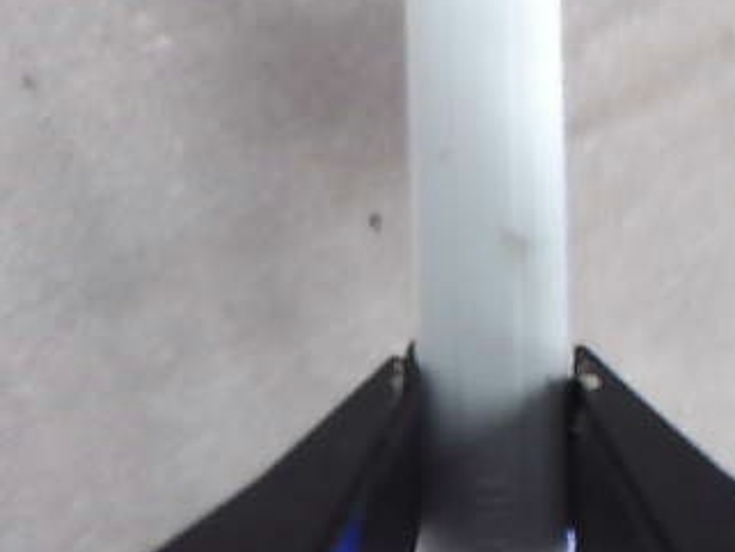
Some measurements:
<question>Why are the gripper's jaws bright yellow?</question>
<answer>The gripper's jaws are black, not bright yellow.</answer>
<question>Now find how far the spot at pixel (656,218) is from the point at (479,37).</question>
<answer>about 23.5 cm</answer>
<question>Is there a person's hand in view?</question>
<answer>No, no hand is visible.</answer>
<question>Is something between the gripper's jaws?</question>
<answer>Yes, a pale, smooth bar.</answer>
